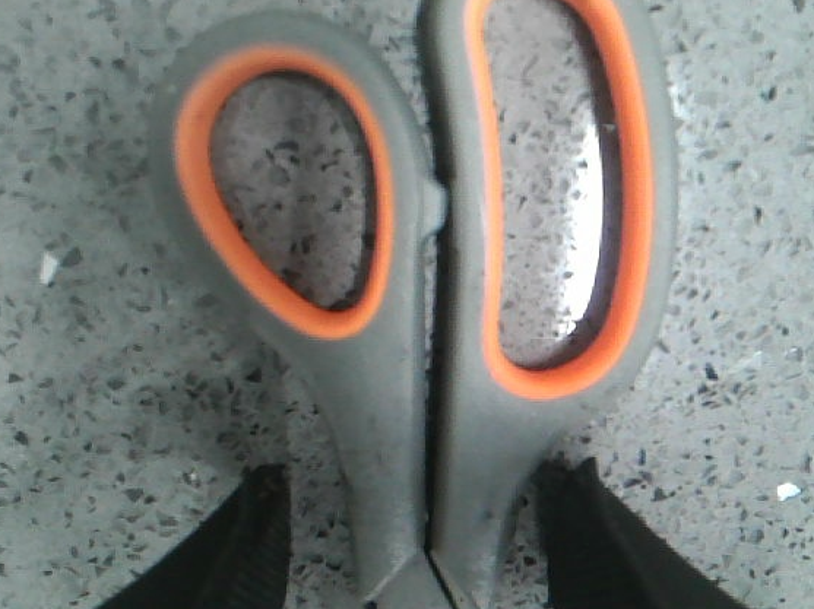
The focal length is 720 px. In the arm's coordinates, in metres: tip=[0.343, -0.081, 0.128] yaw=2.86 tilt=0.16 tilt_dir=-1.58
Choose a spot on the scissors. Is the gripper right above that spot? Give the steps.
Scissors: at (427, 548)
Going straight down, the gripper lands at: (424, 511)
Offset right in the image ≈ 0.001 m
Offset up in the image ≈ -0.007 m
Image right, in the arm's axes = (cos(yaw), sin(yaw)) = (cos(2.86), sin(2.86)) = (-0.961, 0.278)
Image up, in the arm's axes = (-sin(yaw), cos(yaw)) = (-0.278, -0.961)
Move = offset right × image right + offset up × image up = 0.001 × (-0.961, 0.278) + (-0.007) × (-0.278, -0.961) = (0.001, 0.007) m
New position = tip + move = (0.343, -0.081) + (0.001, 0.007) = (0.344, -0.074) m
Length of the move = √(0.001² + 0.007²) = 0.007 m
Lined up (within 0.02 m)? 0.007 < 0.02, so yes
